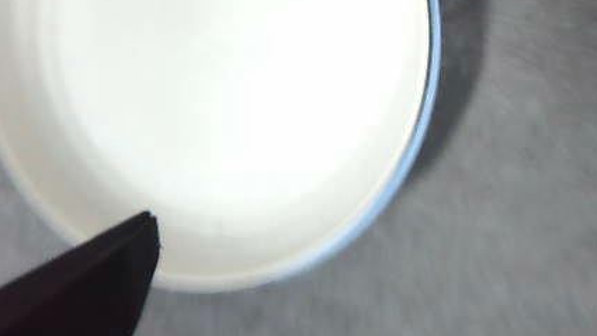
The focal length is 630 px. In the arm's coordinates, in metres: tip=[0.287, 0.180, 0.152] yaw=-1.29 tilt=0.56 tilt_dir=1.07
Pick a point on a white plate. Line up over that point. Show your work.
White plate: pixel (202, 9)
Spot straight below the gripper: (524, 163)
Error right in the picture: about -0.132 m
Error up in the picture: about 0.060 m
Picture right, in the arm's axes = (cos(yaw), sin(yaw)) = (cos(-1.29), sin(-1.29)) = (0.277, -0.961)
Picture up, in the arm's axes = (-sin(yaw), cos(yaw)) = (0.961, 0.277)
Move = error right * picture right + error up * picture up = -0.132 * (0.277, -0.961) + 0.060 * (0.961, 0.277) = (0.021, 0.143) m
Goal = tip + move = (0.287, 0.180) + (0.021, 0.143) = (0.308, 0.323) m
Distance to move = sqrt(0.021^2 + 0.143^2) = 0.145 m
Lined up before the move (within 0.02 m)? 0.145 >= 0.02, so no
